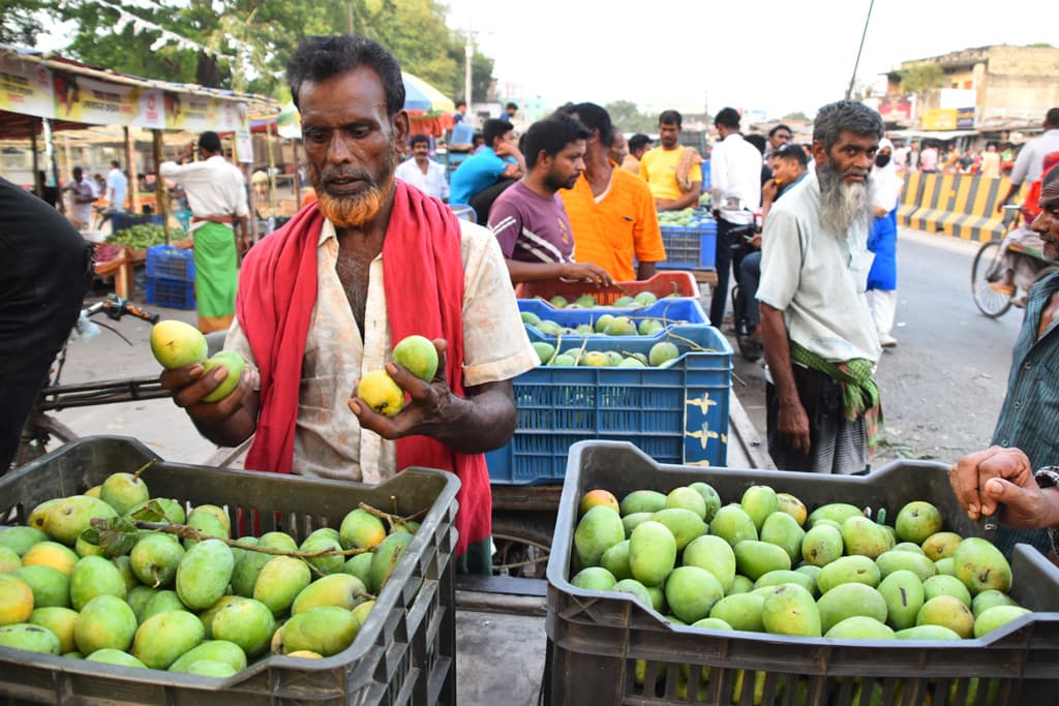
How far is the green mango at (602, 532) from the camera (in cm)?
162.5
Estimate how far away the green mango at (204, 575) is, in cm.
140.6
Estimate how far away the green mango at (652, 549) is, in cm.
154.9
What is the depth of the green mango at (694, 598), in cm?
148.1
